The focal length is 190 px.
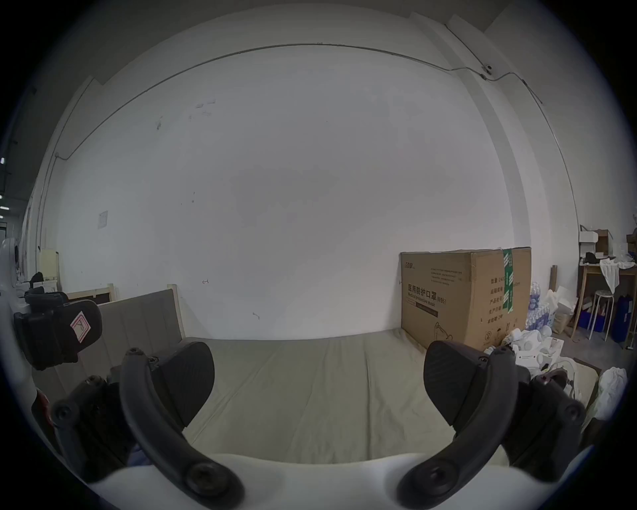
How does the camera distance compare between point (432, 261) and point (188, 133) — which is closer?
point (432, 261)

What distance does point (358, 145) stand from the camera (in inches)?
43.35

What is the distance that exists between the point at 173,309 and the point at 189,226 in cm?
56.8

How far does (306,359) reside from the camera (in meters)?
0.834

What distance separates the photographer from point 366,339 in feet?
3.291

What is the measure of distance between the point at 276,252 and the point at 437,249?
1064mm

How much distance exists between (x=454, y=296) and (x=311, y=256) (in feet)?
2.535

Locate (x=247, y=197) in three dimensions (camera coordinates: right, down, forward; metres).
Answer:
(-0.439, -0.360, 1.077)

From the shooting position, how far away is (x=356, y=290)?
1.108m

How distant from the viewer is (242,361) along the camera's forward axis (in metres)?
0.797

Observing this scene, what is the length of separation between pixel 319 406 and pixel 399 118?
5.840 feet

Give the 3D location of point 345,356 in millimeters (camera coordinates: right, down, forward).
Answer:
(133, 498, 843)

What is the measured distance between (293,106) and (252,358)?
1643 mm

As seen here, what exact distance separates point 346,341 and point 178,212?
1.390 meters

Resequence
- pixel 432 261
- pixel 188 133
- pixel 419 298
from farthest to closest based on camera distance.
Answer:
pixel 188 133 → pixel 419 298 → pixel 432 261

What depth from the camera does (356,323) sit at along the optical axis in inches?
43.47

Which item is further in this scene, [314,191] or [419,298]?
[314,191]

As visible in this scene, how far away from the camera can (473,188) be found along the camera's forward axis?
1128 millimetres

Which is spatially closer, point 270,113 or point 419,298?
point 419,298

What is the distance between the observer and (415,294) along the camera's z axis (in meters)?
0.940

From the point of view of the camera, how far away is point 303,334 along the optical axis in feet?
3.568

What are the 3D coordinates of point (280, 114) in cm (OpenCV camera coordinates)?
(-27.2, -100.1, 108.2)

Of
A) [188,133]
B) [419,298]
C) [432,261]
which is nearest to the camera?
[432,261]
